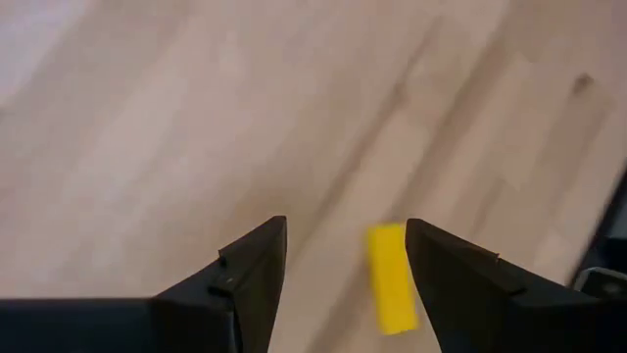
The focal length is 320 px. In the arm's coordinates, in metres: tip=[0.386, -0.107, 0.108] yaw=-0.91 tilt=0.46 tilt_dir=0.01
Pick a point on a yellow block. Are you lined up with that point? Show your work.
Yellow block: at (397, 315)
Spot straight below the gripper: (284, 209)
Error right in the picture ≈ 0.077 m
Error up in the picture ≈ -0.074 m
Picture right, in the arm's axes = (cos(yaw), sin(yaw)) = (cos(-0.91), sin(-0.91)) = (0.614, -0.790)
Picture up, in the arm's axes = (-sin(yaw), cos(yaw)) = (0.790, 0.614)
Move = error right · picture right + error up · picture up = 0.077 · (0.614, -0.790) + (-0.074) · (0.790, 0.614) = (-0.011, -0.106) m
Goal = tip + move = (0.386, -0.107) + (-0.011, -0.106) = (0.375, -0.213) m
Length of the move = √((-0.011)² + (-0.106)²) = 0.107 m
Lined up (within 0.02 m)? 0.107 ≥ 0.02, so no
